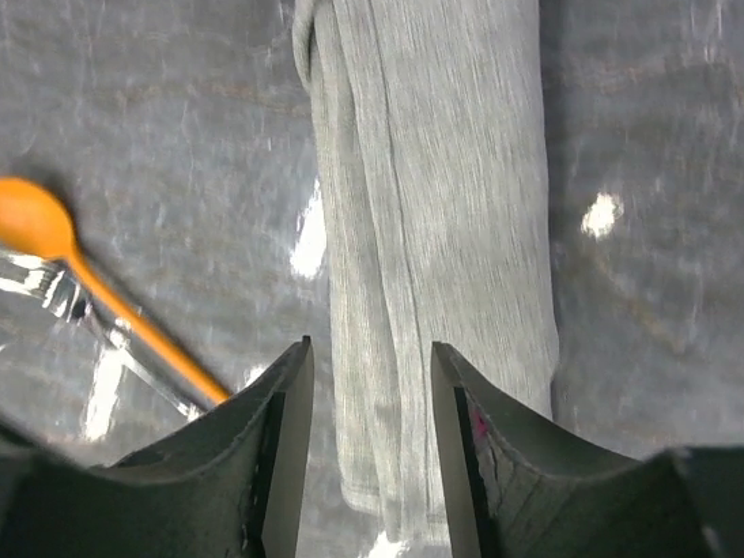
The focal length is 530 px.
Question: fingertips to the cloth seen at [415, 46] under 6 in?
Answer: Yes

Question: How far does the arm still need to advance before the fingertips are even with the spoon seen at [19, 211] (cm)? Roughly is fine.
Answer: 11 cm

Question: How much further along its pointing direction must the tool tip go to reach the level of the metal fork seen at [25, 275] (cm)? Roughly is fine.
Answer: 11 cm

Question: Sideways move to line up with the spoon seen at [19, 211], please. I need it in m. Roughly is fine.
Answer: 0.17 m left

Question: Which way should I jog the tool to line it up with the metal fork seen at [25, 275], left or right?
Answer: Left

